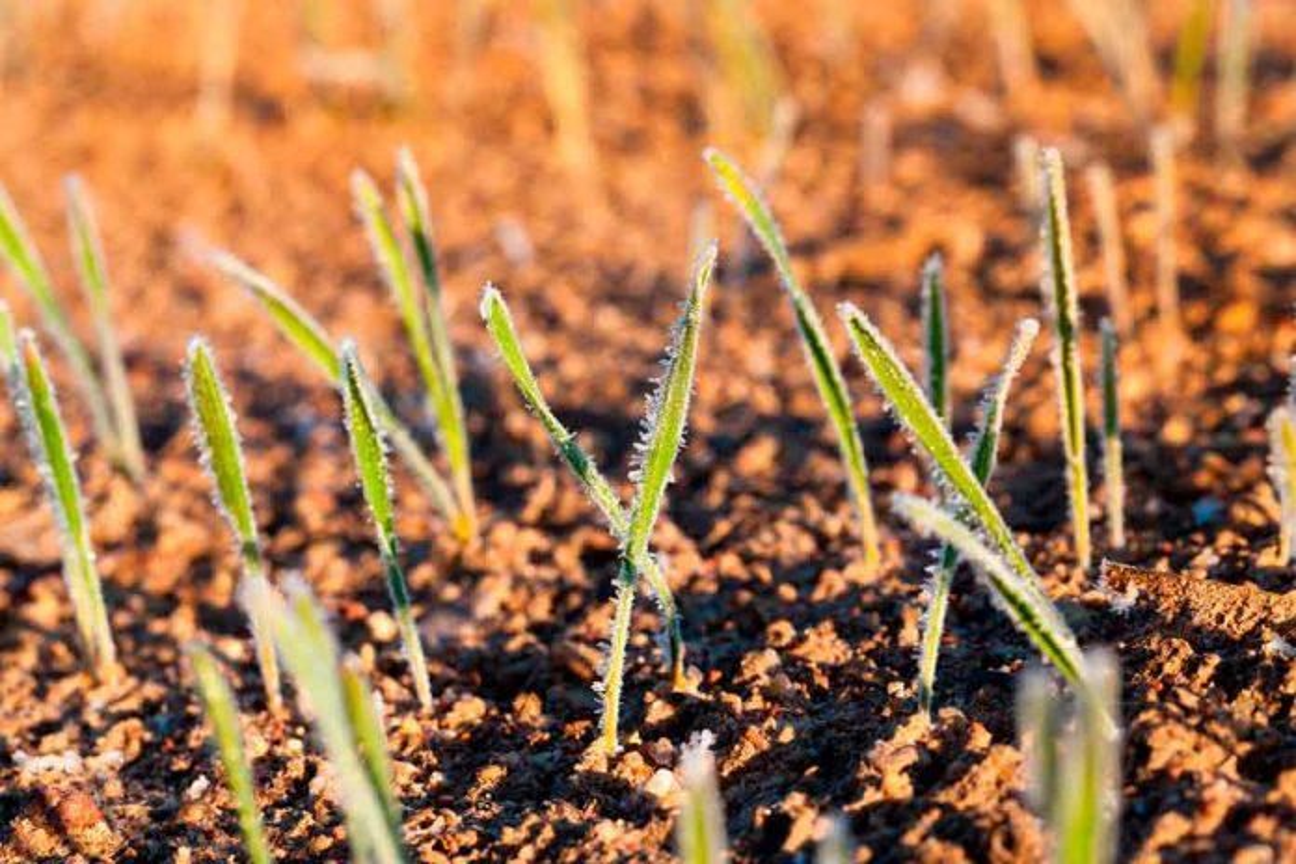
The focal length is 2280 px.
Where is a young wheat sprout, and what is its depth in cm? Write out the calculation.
Position in the image: (652, 479)
Edges: (604, 751), (712, 244)
Apparent size = √((712 - 604)² + (751 - 244)²) = 518 px
Actual size ≈ 8.0 cm
Distance = focal length · actual size / apparent size = 2280 · 8.0 / 518 = 35.2 cm
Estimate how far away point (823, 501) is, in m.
0.444
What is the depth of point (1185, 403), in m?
0.463
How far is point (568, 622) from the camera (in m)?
0.417
